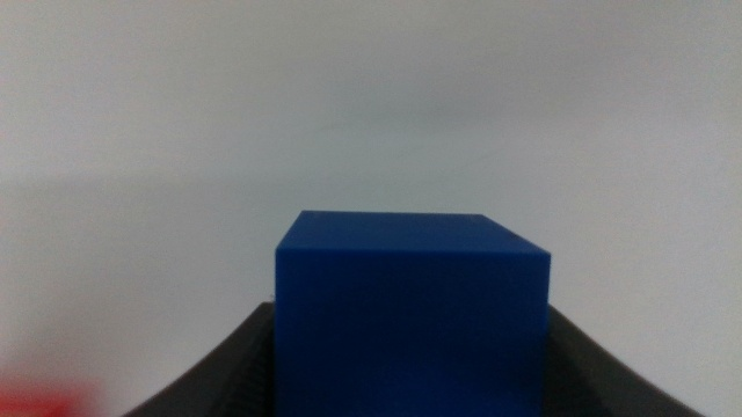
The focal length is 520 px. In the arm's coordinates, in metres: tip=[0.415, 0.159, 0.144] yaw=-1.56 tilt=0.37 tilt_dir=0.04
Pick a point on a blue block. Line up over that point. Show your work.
Blue block: pixel (412, 314)
Where the gripper would land: (400, 347)
Offset right in the picture ≈ 0.002 m
Offset up in the picture ≈ 0.007 m
Picture right, in the arm's axes = (cos(yaw), sin(yaw)) = (cos(-1.56), sin(-1.56)) = (0.011, -1.000)
Picture up, in the arm's axes = (-sin(yaw), cos(yaw)) = (1.000, 0.011)
Move = offset right × picture right + offset up × picture up = 0.002 × (0.011, -1.000) + 0.007 × (1.000, 0.011) = (0.007, -0.002) m
New position = tip + move = (0.415, 0.159) + (0.007, -0.002) = (0.422, 0.157) m
Distance to move = √(0.007² + (-0.002)²) = 0.007 m
Lined up before the move (within 0.02 m)? 0.007 < 0.02, so yes
